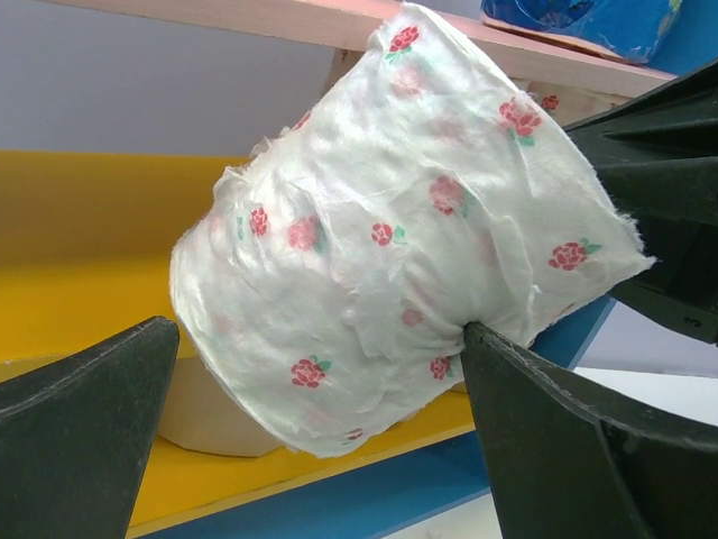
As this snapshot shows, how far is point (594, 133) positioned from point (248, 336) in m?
0.14

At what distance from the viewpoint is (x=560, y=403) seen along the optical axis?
87 millimetres

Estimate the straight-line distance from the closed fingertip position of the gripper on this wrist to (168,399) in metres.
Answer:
0.18

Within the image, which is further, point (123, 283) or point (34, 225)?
point (34, 225)

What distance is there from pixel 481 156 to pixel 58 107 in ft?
1.42

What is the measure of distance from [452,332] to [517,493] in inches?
1.70

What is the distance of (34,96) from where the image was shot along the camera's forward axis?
1.319 feet

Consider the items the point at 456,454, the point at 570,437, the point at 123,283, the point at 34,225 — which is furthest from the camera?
the point at 456,454

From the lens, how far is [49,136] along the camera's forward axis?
0.42 meters

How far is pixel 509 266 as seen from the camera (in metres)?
0.12

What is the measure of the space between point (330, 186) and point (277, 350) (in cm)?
4.7

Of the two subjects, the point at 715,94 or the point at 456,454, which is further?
the point at 456,454

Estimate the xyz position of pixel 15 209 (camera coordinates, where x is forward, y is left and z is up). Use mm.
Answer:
(244, 181, 32)

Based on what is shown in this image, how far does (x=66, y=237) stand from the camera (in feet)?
0.77

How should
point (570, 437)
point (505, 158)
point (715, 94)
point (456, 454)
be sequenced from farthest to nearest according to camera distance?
1. point (456, 454)
2. point (715, 94)
3. point (505, 158)
4. point (570, 437)

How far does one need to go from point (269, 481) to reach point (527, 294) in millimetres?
237

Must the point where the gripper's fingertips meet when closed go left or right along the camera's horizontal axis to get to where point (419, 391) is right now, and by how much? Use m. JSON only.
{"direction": "right", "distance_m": 0.031}

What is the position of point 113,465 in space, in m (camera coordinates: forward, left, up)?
(0.106, 0.056, -0.044)

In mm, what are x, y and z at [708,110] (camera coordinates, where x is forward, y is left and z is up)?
(156, -108, 49)

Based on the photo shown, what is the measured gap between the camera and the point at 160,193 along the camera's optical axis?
29.6cm

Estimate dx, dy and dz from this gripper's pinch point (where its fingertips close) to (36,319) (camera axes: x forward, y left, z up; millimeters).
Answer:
(36, 115, -1)

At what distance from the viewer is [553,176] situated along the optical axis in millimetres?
116

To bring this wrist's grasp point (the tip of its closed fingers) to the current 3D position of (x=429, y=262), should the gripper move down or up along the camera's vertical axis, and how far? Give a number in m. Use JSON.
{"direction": "up", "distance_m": 0.021}

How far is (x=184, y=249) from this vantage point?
0.15 m

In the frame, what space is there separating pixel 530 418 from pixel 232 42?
17.01 inches

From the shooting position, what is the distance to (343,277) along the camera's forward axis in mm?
124
